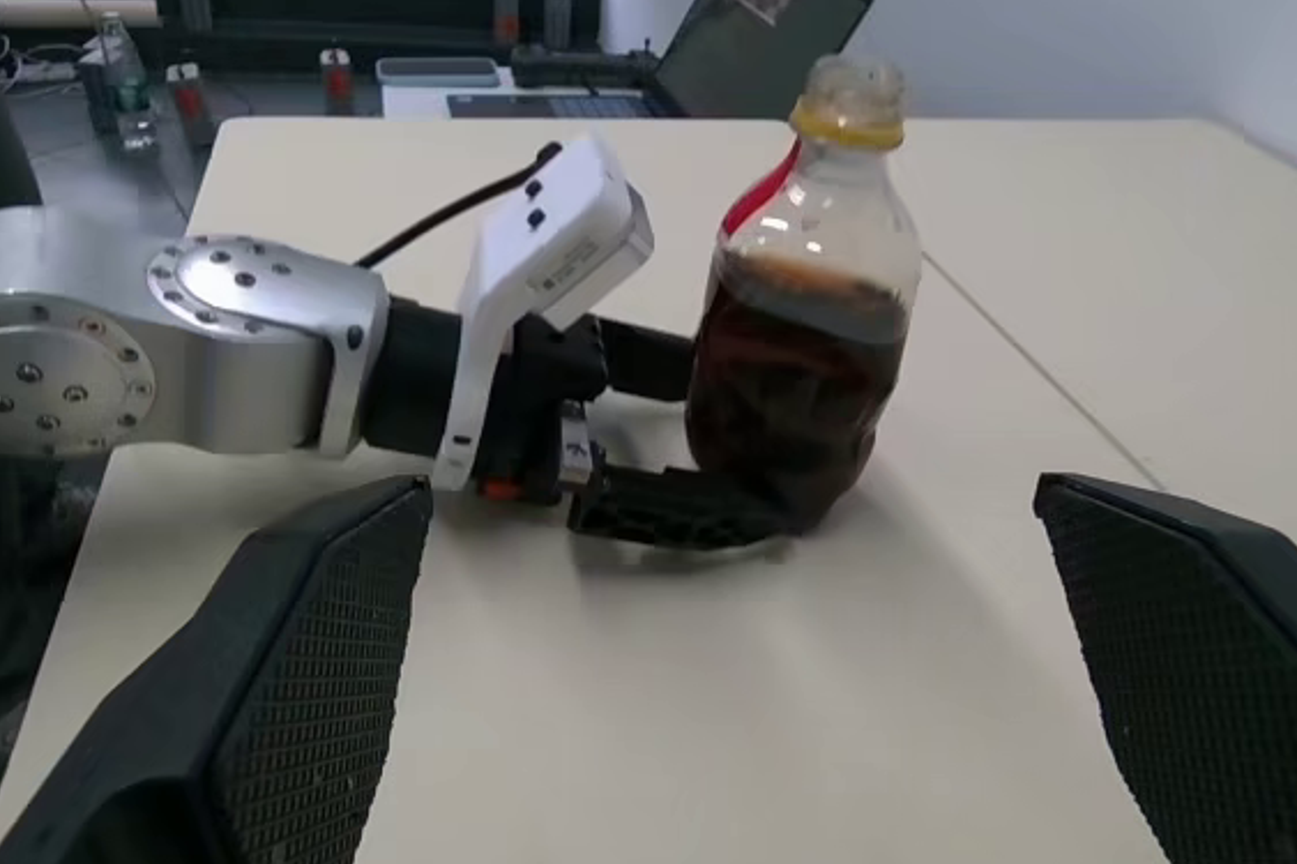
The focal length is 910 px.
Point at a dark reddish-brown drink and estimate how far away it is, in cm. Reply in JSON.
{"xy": [789, 385], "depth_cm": 28.4}
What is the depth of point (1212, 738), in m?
0.073
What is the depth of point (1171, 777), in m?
0.078
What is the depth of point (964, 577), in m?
0.320
